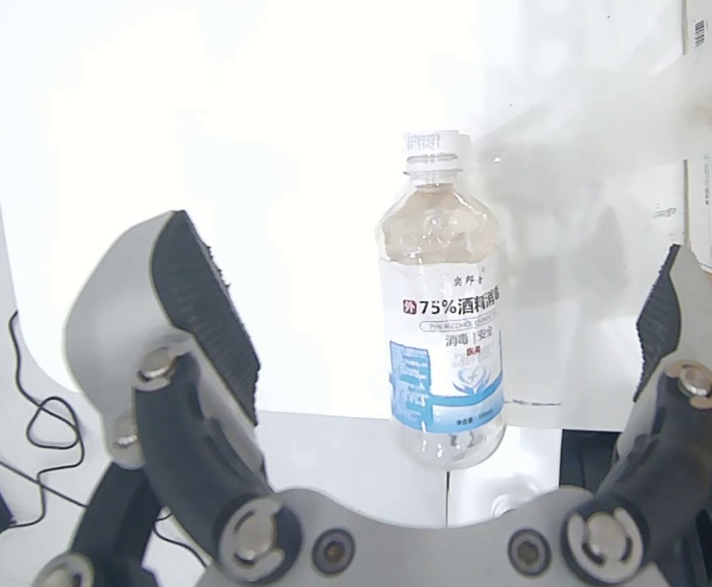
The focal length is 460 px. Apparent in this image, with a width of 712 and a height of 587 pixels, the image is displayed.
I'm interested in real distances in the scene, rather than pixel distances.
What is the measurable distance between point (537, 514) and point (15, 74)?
38.6 cm

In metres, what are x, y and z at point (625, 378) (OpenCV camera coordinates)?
(0.173, 0.057, 0.281)

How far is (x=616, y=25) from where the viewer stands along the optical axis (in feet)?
0.708

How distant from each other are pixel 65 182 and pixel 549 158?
1.025ft

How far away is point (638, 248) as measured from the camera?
9.97 inches

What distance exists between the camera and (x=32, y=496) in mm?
1324

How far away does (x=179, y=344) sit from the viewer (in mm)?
100

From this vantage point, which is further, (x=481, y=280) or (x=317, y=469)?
(x=317, y=469)

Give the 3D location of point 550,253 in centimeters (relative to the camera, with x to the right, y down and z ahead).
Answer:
(11.7, -2.3, 26.6)

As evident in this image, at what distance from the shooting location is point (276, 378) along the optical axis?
33.5cm

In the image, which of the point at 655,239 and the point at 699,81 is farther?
the point at 655,239

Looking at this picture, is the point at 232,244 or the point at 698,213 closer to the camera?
the point at 698,213

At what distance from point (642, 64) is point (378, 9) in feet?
0.501

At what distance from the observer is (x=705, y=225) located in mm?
215

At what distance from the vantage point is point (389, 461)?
1049mm

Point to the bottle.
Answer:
[444, 333]

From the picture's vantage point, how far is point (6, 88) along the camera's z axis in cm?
31.2

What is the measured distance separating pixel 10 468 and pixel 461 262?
4.893 ft
